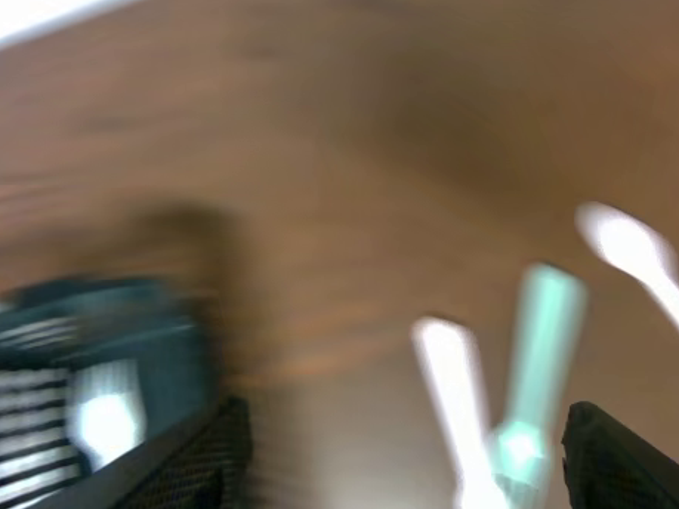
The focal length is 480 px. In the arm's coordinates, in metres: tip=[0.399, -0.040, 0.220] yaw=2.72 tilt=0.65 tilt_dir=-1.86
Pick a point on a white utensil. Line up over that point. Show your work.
White utensil: pixel (626, 244)
Going straight down, the gripper lands at: (437, 386)
Offset right in the picture ≈ 0.128 m
Offset up in the picture ≈ 0.095 m
Picture right, in the arm's axes = (cos(yaw), sin(yaw)) = (cos(2.72), sin(2.72)) = (-0.912, 0.409)
Picture up, in the arm's axes = (-sin(yaw), cos(yaw)) = (-0.409, -0.912)
Move = offset right × picture right + offset up × picture up = 0.128 × (-0.912, 0.409) + 0.095 × (-0.409, -0.912) = (-0.156, -0.034) m
Target = tip + move = (0.399, -0.040) + (-0.156, -0.034) = (0.243, -0.074) m
Length of the move = √((-0.156)² + (-0.034)²) = 0.160 m
Lined up to begin with (within 0.02 m)? 0.160 ≥ 0.02, so no
